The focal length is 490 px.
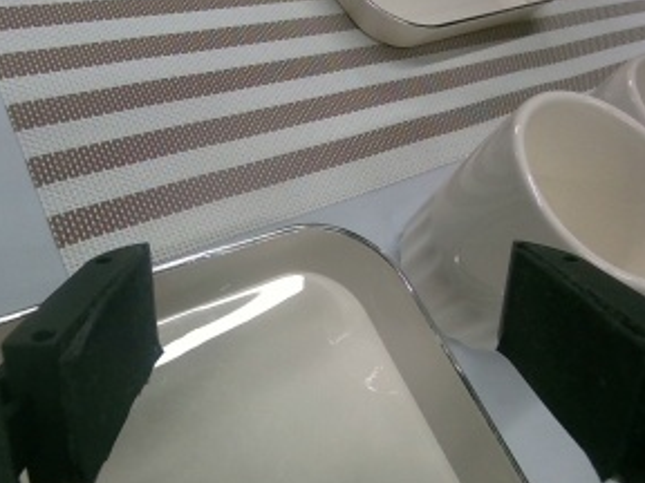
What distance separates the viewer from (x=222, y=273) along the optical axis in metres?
0.142

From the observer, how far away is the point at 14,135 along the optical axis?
0.151 m

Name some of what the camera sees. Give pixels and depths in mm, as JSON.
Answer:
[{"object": "white cup", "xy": [578, 211], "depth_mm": 170}]

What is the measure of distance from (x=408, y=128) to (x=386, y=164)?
2.6 centimetres

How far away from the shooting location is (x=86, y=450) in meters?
0.061

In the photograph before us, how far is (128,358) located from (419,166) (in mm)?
161

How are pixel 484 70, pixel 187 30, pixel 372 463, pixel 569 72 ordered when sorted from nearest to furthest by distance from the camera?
pixel 372 463 → pixel 187 30 → pixel 484 70 → pixel 569 72

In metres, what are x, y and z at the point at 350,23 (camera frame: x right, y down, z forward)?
(0.013, -0.107, 0.239)

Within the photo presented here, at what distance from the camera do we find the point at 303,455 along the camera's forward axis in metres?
0.140

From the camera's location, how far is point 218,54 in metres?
0.199

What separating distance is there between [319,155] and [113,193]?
3.15 inches

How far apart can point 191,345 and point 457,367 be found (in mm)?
78

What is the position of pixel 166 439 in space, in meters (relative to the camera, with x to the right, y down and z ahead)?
(-0.042, 0.054, 0.128)

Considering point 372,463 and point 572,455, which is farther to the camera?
point 572,455

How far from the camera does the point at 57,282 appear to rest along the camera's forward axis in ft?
0.445

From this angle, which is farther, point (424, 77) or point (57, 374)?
point (424, 77)

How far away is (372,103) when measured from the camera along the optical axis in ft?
0.719

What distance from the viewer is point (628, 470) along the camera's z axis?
0.074 meters
